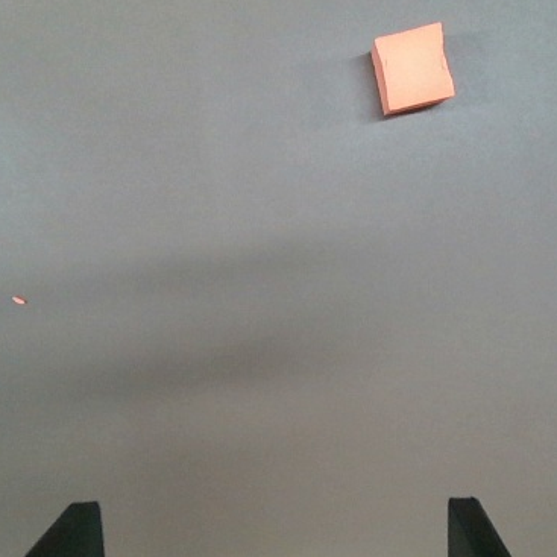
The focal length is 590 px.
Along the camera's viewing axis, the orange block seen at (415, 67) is 21 in out.
